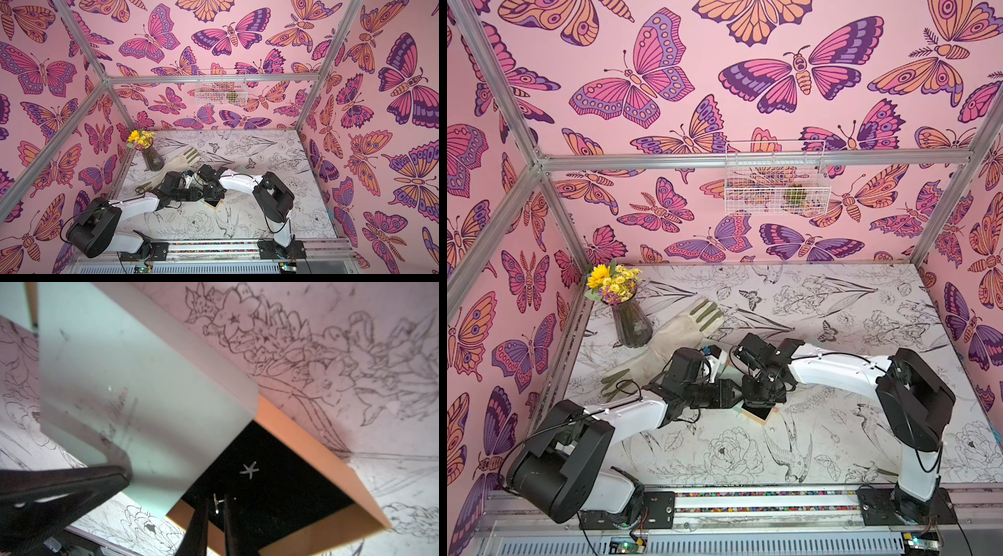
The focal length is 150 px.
1. what's the real distance the spot at pixel column 241, row 505 to the spot at pixel column 397, row 523
In centimetres, please. Format: JSON
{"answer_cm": 9.8}
2. Quick one: how much further out is the spot at pixel column 241, row 505 than the spot at pixel column 106, row 392, in centimetres? Format: JSON
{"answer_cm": 2.6}
3. What distance is the spot at pixel column 397, row 523 from the camera at, in centimetres? Format: JSON
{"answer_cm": 9.6}
